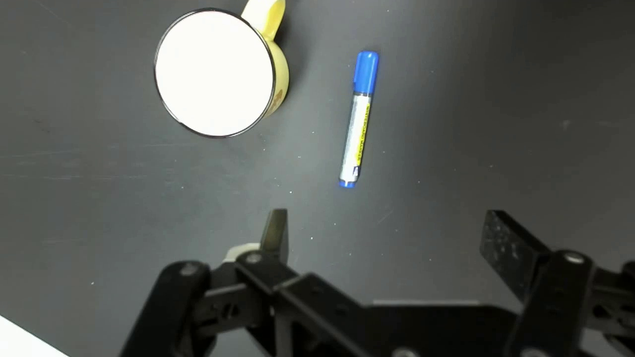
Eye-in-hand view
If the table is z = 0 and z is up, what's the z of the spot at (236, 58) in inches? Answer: 3.4 inches
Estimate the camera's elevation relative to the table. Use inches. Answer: 14.4 inches
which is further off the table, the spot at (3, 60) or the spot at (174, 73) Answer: The spot at (174, 73)
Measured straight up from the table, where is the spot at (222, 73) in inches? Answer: 3.4 inches
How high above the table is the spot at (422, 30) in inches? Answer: 0.0 inches
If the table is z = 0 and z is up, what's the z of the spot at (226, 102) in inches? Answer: 3.4 inches
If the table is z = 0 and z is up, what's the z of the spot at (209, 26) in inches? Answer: 3.4 inches
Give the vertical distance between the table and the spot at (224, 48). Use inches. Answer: 3.4 inches
